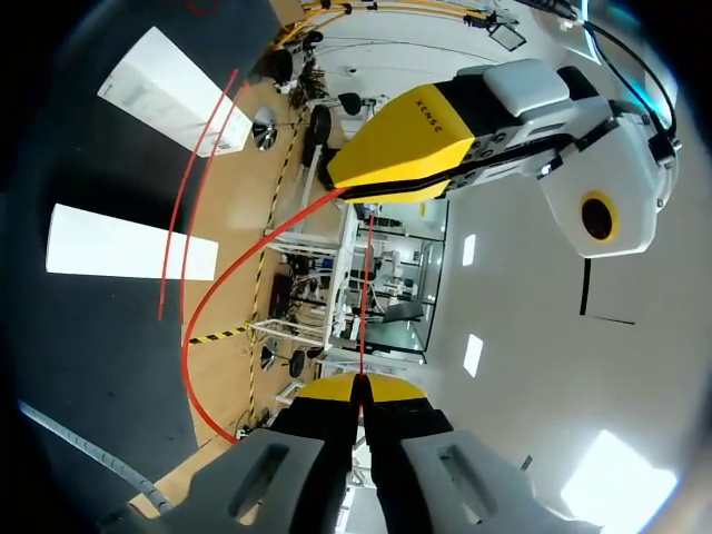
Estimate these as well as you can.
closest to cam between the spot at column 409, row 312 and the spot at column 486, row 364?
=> Closer: the spot at column 409, row 312
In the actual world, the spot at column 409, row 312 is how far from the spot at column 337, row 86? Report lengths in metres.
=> Best guess: 2.79m.
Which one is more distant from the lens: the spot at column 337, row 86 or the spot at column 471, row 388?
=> The spot at column 471, row 388 is more distant.
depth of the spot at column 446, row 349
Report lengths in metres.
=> Maybe 4.55m.
